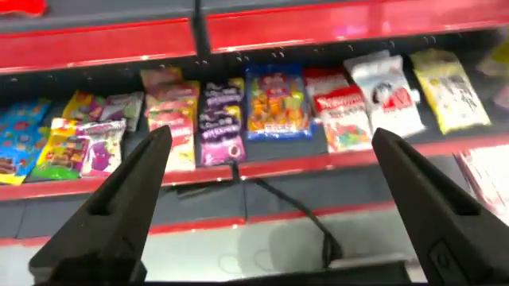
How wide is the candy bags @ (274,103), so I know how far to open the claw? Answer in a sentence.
I'd put it at 15.6 cm.
